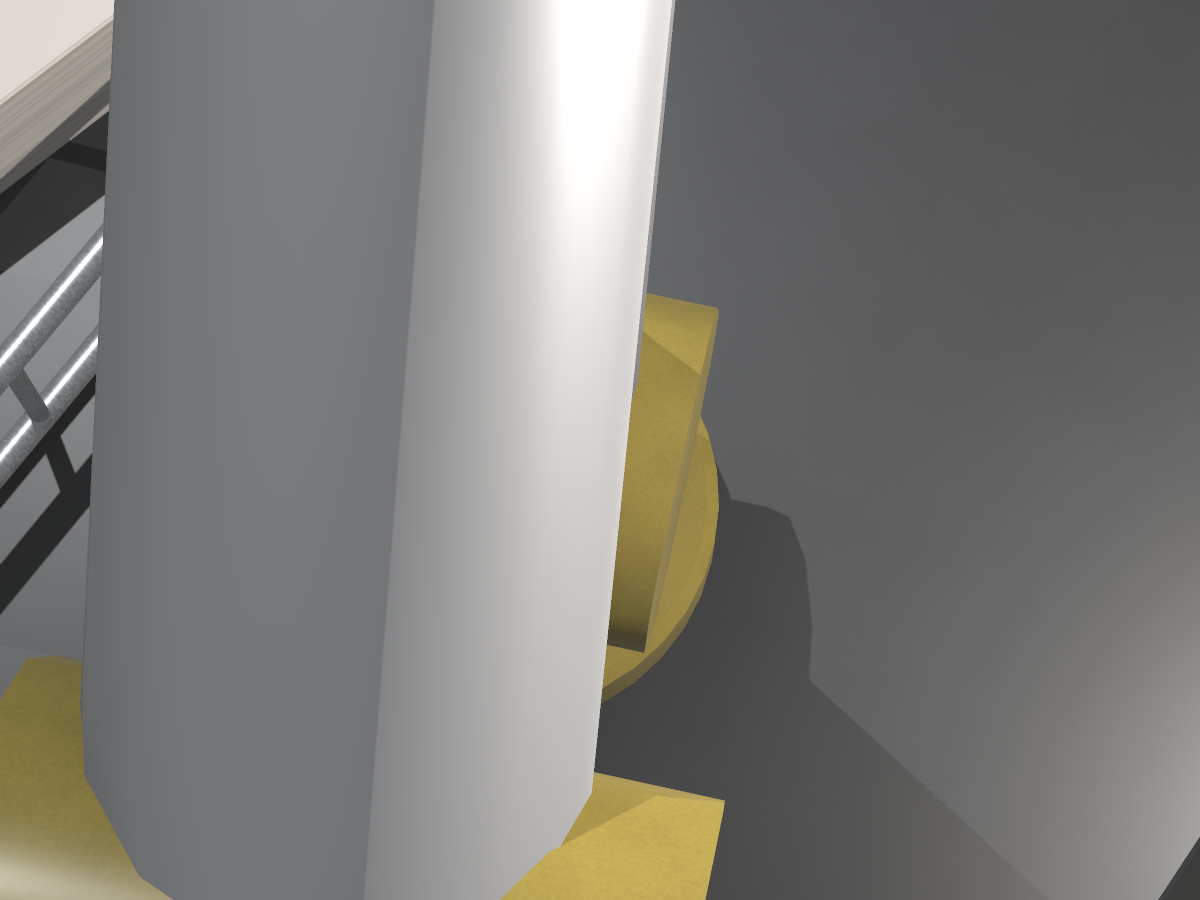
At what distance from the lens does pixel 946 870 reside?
3.508 feet

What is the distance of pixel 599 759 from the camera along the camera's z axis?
1.08 meters

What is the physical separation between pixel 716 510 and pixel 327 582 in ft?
1.95

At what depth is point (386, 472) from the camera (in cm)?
47.2

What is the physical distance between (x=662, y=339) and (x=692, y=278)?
0.16 meters

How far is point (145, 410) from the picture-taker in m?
0.48

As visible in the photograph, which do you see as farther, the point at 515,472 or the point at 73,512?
the point at 73,512

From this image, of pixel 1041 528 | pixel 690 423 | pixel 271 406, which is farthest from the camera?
pixel 1041 528

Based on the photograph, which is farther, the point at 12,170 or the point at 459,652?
the point at 12,170

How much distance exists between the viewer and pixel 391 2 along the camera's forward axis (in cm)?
45.1

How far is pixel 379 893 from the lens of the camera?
0.49 meters

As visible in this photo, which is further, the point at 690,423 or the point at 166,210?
the point at 690,423

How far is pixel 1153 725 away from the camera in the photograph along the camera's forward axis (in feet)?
3.54

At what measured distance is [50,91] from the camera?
1084mm

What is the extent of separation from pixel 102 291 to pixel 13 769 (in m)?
0.07

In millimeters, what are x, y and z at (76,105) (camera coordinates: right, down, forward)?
(-173, -114, 1108)

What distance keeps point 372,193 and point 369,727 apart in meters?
0.08

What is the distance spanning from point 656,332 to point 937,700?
7.52 inches

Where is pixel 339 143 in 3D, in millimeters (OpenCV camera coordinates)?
(-36, -42, 458)

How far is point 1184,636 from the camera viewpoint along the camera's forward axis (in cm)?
108.8

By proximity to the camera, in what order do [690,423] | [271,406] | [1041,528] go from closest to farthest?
[271,406]
[690,423]
[1041,528]

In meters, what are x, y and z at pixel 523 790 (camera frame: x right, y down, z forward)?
(-0.011, 0.051, 0.502)

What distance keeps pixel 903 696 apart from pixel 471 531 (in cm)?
61.8
